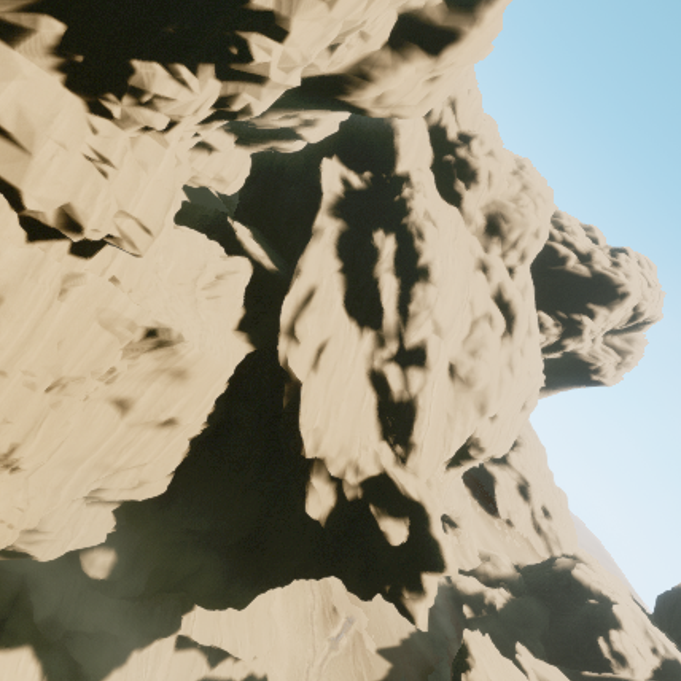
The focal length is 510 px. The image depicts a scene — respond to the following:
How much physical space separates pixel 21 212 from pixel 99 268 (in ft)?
10.2

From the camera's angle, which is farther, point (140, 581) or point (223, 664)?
point (223, 664)

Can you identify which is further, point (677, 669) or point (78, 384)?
point (677, 669)

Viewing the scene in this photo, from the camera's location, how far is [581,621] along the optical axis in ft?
209

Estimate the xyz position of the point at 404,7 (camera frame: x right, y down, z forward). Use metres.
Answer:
(2.77, -14.34, 22.39)

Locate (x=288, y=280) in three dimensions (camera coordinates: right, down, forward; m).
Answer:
(-3.31, -3.77, 32.52)

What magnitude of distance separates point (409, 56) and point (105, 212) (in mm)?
14894

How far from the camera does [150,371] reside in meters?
21.6

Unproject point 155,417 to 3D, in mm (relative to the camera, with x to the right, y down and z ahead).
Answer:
(-8485, 3556, 23055)

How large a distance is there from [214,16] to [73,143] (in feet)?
18.9

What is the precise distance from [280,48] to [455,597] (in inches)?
2693

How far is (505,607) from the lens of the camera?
6460cm

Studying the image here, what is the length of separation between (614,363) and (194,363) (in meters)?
60.2

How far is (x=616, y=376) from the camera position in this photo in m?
67.3

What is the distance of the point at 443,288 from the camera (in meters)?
35.7

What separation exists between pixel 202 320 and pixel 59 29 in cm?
1268

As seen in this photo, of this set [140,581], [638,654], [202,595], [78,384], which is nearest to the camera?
[78,384]

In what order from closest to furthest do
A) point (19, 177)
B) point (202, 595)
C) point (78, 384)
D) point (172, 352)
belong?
point (19, 177) < point (78, 384) < point (172, 352) < point (202, 595)

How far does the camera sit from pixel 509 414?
135 ft

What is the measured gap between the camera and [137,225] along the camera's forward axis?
17.0 m

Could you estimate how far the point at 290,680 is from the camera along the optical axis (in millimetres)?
45378

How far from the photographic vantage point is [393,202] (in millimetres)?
37795
